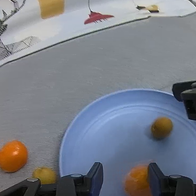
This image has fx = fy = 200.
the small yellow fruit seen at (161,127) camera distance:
25.0 centimeters
